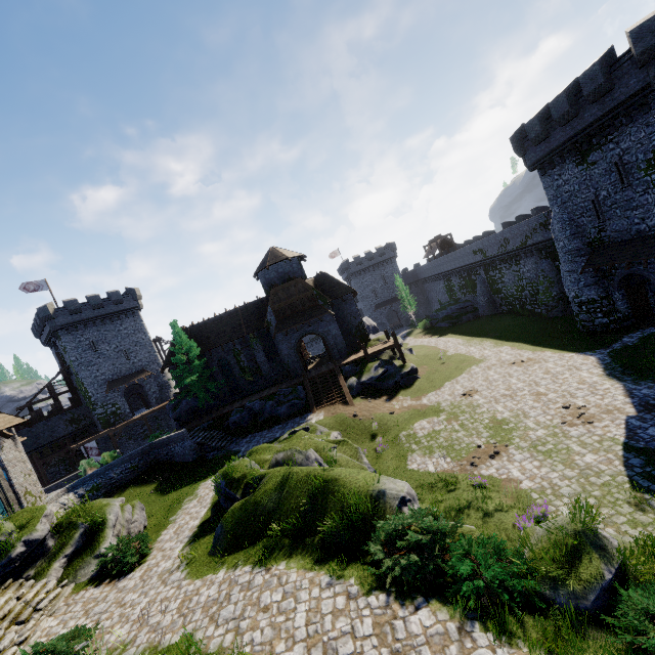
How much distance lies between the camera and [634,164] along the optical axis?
64.7 feet

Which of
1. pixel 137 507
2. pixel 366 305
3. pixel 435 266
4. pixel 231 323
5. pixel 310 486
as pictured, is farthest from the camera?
pixel 366 305

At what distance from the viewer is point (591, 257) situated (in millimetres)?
24312

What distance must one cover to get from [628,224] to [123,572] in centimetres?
3336

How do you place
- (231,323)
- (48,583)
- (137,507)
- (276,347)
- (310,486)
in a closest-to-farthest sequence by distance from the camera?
(310,486) < (48,583) < (137,507) < (276,347) < (231,323)

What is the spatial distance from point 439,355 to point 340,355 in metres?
10.7

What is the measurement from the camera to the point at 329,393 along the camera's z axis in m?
28.1

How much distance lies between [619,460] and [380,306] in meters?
56.2

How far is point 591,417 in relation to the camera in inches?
603

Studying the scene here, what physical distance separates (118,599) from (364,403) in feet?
58.6

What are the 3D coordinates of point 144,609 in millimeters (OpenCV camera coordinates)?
(-5657, 8730, 10141)

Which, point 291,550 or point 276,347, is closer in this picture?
point 291,550

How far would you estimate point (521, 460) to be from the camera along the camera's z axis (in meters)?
14.4

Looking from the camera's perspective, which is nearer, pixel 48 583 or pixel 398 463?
pixel 48 583

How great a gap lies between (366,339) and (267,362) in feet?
36.1

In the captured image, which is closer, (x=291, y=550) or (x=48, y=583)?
(x=291, y=550)

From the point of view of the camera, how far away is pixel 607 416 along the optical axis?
49.0 feet

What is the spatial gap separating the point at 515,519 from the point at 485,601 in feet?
16.5

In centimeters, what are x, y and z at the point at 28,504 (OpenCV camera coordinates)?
(-1708, 1007, 1869)

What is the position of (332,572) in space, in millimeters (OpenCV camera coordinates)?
(125, 6637, 8867)

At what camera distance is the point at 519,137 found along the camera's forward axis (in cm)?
2633

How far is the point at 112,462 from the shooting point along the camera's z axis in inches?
983

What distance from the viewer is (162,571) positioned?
39.2 feet
